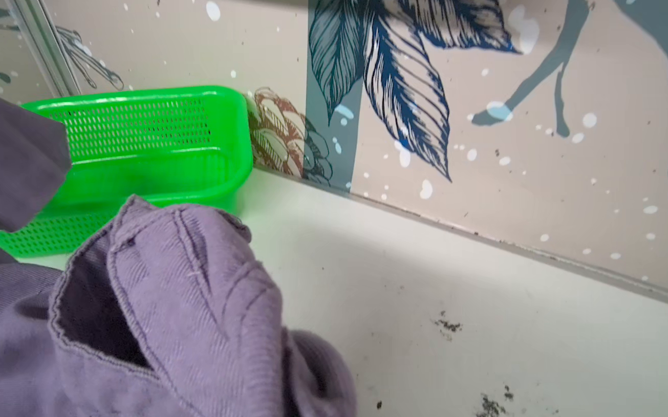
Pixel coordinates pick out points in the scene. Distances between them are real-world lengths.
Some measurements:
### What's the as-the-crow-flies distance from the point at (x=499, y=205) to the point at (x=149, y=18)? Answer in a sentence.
Taking depth into account, the point at (x=499, y=205) and the point at (x=149, y=18) are 23.4 inches apart.

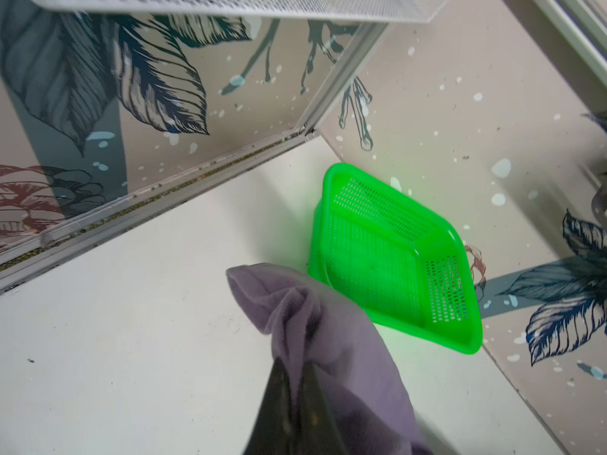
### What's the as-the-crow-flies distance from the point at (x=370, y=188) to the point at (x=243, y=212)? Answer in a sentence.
Taking depth into account, the point at (x=370, y=188) and the point at (x=243, y=212) are 10.3 inches apart.

